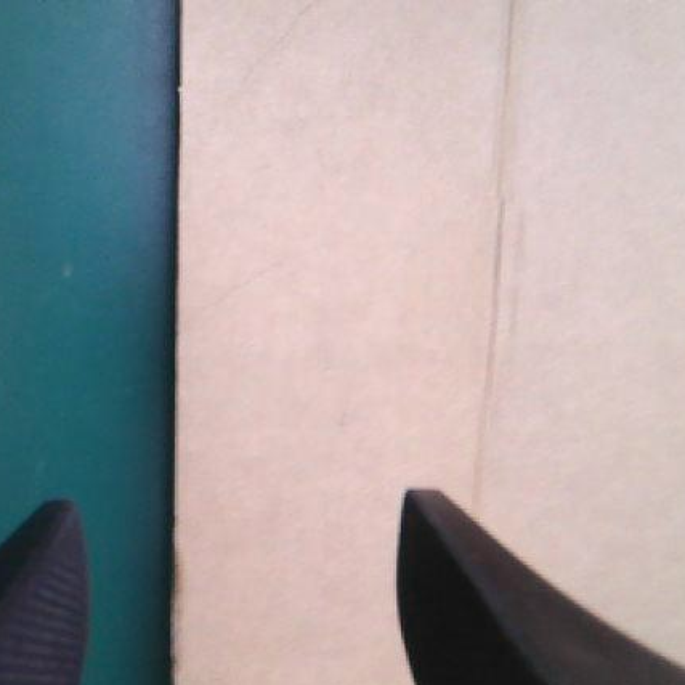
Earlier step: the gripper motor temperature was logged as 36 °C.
**Question:** Forward gap along the gripper's axis between gripper tips and the box at x=369, y=239, in centimetres?
**Answer:** 13.8

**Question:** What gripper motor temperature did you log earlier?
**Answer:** I logged a gripper motor temperature of 36 °C.

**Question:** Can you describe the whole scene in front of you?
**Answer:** A pale brown cardboard surface with a crease running along it fills most of the view, next to a blue-green surface on the left. My two dark gripper fingers reach in from the bottom, apart from each other, and there is nothing between them but the surfaces beyond.

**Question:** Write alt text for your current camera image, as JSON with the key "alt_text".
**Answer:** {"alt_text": "Close view of plain brown cardboard beside a smooth surface, with two dark gripper fingers at the bottom."}

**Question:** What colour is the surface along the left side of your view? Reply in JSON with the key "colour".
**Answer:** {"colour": "teal"}

**Question:** What vertical correction in the tool frame aligns the tool tip with the box at x=369, y=239, in centimetres?
**Answer:** up by 1.6

**Question:** L/R offset to the box at x=369, y=239 from the tips, in centimetres?
**Answer:** right by 4.1

